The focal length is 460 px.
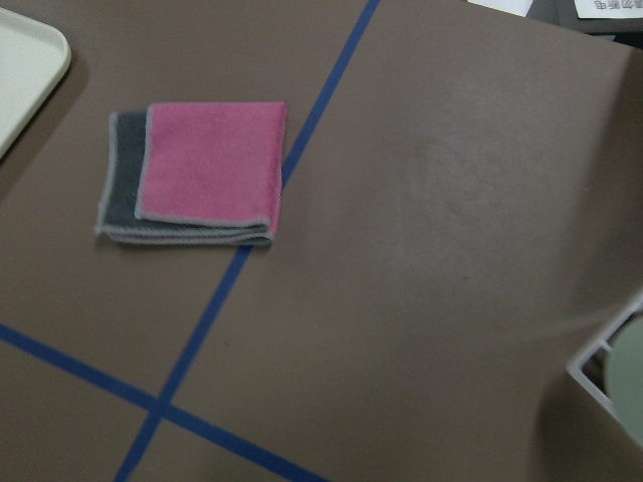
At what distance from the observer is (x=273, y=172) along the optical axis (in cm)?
35.7

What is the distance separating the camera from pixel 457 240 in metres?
0.34

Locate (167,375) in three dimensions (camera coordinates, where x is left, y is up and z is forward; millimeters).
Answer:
(106, -93, 317)

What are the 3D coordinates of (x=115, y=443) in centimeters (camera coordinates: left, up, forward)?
(13.6, -13.5, 30.5)

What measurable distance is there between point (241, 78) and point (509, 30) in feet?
0.75

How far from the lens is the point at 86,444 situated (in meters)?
0.31

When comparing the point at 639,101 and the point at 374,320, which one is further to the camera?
the point at 639,101

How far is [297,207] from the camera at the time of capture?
1.150 ft

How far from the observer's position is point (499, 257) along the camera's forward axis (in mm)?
330

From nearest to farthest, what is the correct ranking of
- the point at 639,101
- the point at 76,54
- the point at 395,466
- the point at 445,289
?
the point at 395,466 < the point at 445,289 < the point at 639,101 < the point at 76,54

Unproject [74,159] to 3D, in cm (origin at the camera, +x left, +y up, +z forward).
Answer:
(19.9, 6.5, 37.3)

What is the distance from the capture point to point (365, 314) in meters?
0.32

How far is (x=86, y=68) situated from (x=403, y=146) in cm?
28.1

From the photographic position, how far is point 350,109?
1.227 feet

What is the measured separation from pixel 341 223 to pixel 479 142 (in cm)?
12.6

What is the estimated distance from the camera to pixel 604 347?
1.005ft

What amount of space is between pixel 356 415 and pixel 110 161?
269 millimetres

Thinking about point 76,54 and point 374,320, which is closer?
point 374,320

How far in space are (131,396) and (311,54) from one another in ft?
0.98

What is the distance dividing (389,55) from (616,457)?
1.090 feet

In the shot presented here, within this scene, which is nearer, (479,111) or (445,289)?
(445,289)

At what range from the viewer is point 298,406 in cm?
30.7

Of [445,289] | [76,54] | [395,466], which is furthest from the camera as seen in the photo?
[76,54]
